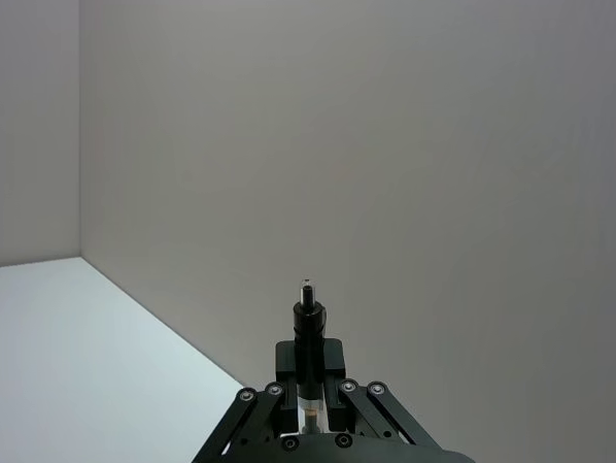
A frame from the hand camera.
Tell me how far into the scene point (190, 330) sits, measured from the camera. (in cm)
Approx. 56.4 centimetres

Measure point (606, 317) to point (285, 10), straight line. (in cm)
Approx. 35.5 centimetres

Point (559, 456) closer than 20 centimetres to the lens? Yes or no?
No

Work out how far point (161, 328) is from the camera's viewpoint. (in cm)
Approx. 59.1 centimetres

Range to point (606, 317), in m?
Approx. 0.236 metres

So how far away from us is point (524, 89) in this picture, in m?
Approx. 0.251 metres

